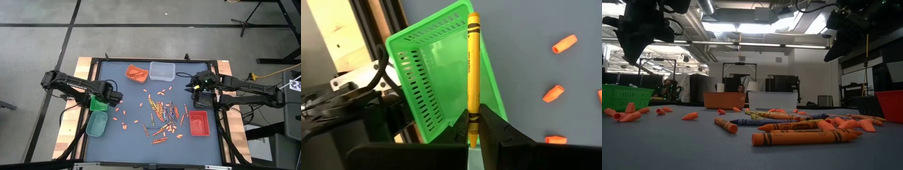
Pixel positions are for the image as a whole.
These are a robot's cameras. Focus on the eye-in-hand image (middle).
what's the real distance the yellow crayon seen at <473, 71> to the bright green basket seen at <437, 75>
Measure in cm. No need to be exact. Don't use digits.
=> Fifteen centimetres.
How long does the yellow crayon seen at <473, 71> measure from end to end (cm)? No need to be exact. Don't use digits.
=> Eight centimetres.
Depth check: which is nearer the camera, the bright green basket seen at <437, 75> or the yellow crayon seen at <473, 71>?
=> The yellow crayon.
